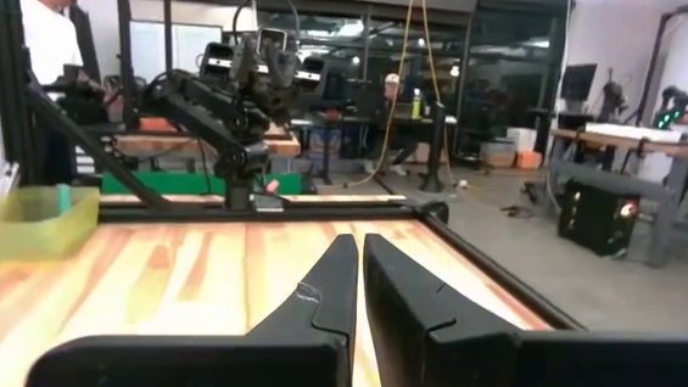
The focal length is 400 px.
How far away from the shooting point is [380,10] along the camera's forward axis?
505.4 centimetres

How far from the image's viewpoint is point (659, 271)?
9.183 ft

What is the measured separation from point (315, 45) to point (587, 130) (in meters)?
3.233

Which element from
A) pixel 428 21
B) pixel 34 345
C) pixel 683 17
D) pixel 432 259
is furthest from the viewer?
pixel 428 21

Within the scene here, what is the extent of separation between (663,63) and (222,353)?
487.3cm

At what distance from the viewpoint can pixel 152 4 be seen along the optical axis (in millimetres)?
4380

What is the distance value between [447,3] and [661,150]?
10.990 ft

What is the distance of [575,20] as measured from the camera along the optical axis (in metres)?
4.400

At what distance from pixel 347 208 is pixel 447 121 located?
3972 millimetres

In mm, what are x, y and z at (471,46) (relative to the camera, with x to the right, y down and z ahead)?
(1692, -1948, 5266)

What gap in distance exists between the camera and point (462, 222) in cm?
360.5

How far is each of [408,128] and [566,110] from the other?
1678 millimetres

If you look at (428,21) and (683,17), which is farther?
(428,21)

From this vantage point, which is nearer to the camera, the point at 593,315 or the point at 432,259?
the point at 432,259

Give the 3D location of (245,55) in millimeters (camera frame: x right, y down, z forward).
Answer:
(-139, -194, 546)

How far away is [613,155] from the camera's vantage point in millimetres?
3463

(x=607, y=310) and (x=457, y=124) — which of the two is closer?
(x=607, y=310)

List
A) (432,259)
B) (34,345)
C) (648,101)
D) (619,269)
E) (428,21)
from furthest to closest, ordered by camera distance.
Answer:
1. (428,21)
2. (648,101)
3. (619,269)
4. (432,259)
5. (34,345)

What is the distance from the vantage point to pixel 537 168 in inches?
224.22

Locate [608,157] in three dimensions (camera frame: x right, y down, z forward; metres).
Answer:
(2.289, -0.312, 3.487)

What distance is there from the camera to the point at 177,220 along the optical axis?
28.58 inches

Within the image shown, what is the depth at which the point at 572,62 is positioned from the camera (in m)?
4.458

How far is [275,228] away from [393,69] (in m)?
4.839
